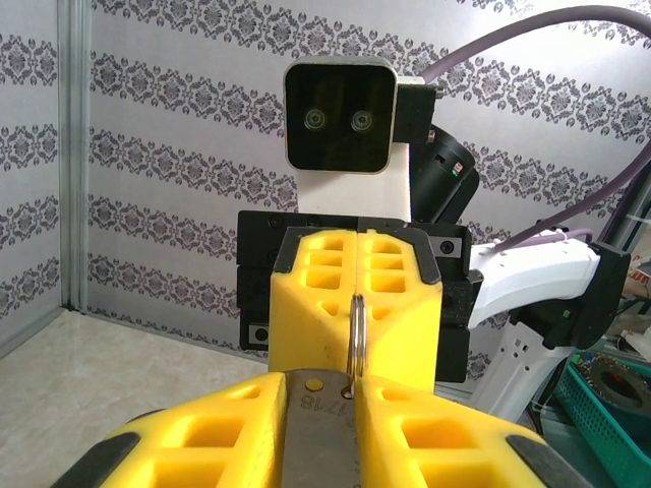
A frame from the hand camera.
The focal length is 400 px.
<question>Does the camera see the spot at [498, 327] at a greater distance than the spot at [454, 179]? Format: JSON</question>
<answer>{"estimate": true}</answer>
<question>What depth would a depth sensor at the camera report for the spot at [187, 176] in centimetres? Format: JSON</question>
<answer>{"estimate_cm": 77.3}</answer>
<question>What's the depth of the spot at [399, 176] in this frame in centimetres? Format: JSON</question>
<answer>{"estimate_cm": 17.7}</answer>
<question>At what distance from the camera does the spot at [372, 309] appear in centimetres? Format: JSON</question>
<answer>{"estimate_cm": 10.6}</answer>
